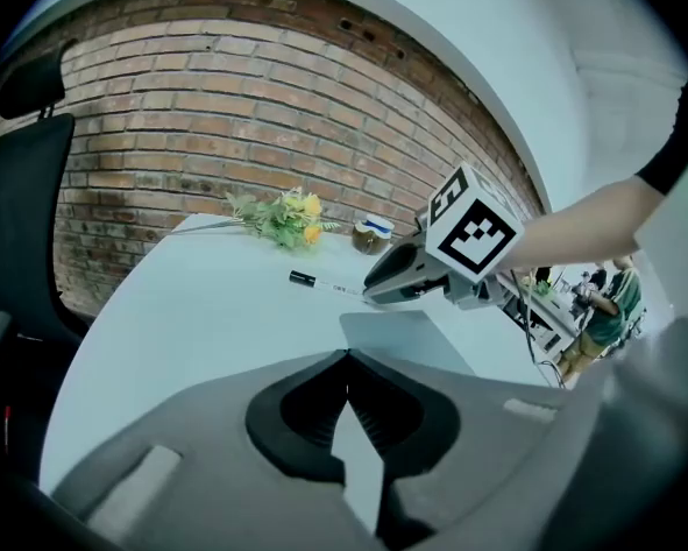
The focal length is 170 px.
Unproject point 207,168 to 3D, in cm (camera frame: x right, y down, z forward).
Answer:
(-38.4, -29.3, 37.0)

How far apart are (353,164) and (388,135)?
15.7cm

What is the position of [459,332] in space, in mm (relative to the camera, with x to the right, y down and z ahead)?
(206, 105, 277)

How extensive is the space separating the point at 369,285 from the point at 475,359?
0.212 metres

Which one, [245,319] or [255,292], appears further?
[255,292]

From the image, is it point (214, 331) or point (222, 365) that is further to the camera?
point (214, 331)

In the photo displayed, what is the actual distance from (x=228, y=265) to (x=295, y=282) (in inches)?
4.14

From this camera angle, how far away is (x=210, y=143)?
1.098 feet

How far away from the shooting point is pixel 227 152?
0.365m

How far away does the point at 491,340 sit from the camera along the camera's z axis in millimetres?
282

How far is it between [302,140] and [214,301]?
47.3 centimetres

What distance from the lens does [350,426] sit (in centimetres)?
13.0

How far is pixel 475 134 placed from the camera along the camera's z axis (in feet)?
1.699

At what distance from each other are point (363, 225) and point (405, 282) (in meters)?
0.254

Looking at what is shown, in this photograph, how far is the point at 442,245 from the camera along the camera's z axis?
0.129m

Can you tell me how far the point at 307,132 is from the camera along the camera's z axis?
0.402 meters

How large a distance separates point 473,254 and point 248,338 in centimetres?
21.7

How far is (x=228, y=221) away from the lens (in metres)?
0.300

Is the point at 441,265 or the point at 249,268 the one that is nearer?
the point at 441,265

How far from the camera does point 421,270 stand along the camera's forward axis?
0.596 ft

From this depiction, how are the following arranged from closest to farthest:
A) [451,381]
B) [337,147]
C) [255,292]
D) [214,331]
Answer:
[451,381] < [214,331] < [255,292] < [337,147]

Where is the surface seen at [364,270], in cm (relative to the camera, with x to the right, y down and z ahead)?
(4.3, -0.9, 36.1)

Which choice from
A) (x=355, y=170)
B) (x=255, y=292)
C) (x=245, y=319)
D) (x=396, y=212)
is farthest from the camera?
(x=396, y=212)
